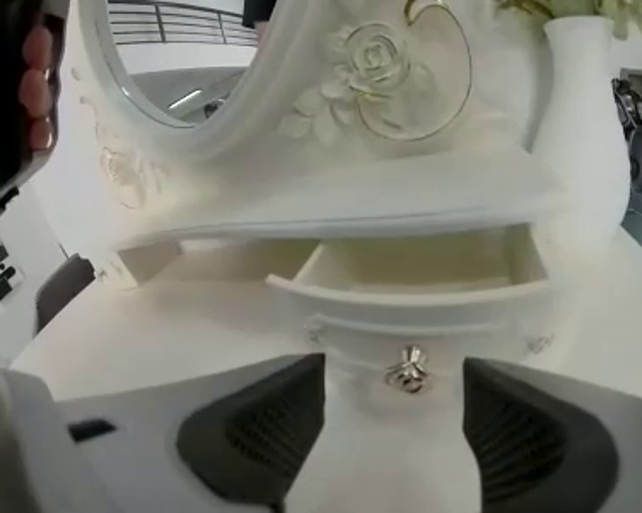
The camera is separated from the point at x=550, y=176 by 117 mm.
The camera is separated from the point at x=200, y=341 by 277 mm.
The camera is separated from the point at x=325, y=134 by 264 mm.
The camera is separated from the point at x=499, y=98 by 170 mm.
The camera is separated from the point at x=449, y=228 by 126 mm.
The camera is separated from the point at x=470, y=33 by 144 mm.
